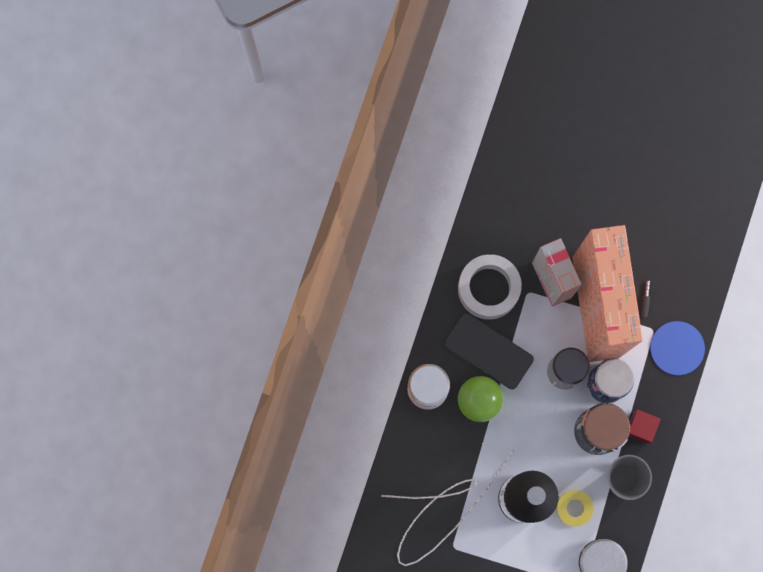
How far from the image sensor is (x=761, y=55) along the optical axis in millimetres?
3252

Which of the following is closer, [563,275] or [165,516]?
[563,275]

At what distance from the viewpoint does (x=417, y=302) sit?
392.4 cm

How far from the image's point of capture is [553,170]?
3.223m

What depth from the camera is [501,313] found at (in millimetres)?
3138

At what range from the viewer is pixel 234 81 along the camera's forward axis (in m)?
3.998

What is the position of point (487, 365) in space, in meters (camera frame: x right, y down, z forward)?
(0.195, 0.146, 3.165)

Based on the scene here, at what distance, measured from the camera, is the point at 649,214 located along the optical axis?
321.1cm

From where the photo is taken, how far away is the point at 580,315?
318.5 cm

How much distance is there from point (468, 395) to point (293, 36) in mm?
1256

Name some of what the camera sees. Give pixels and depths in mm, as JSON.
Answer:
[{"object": "block", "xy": [643, 426], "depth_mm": 3110}, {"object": "jar", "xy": [602, 429], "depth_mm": 3011}]

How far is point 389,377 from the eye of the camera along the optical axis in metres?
3.900

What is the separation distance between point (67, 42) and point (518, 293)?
143.5 cm

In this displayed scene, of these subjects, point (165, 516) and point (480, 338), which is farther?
point (165, 516)

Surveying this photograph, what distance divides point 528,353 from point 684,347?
0.943ft

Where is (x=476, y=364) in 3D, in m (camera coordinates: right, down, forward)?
(0.175, 0.145, 3.165)

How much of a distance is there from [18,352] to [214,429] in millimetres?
481

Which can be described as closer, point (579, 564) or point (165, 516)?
point (579, 564)
